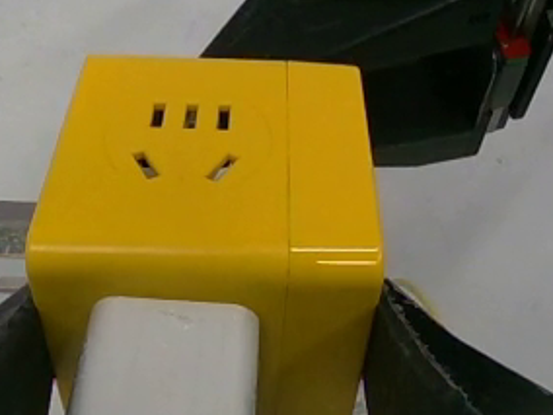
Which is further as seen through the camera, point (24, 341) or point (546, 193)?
point (546, 193)

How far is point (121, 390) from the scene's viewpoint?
0.357ft

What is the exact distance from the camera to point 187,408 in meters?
0.108

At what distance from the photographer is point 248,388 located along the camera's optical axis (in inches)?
4.44

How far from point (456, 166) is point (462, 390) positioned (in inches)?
15.01

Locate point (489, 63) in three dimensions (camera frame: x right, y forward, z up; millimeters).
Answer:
(60, 212, 40)

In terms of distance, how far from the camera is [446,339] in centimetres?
11.3

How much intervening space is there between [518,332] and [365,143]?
31.1 centimetres

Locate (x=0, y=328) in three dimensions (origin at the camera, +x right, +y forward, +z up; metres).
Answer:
(-0.042, 0.116, -0.018)

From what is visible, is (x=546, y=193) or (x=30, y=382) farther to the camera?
(x=546, y=193)

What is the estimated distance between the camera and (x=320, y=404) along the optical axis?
14.1cm

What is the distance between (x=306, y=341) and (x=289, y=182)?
27 millimetres

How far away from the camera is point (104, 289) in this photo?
12.1 centimetres

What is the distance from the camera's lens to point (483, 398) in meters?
0.091

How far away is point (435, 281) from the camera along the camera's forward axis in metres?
0.417

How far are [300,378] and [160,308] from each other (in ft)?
0.104

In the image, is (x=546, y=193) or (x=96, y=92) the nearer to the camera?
(x=96, y=92)

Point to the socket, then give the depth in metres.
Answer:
[205, 201], 0.127 metres
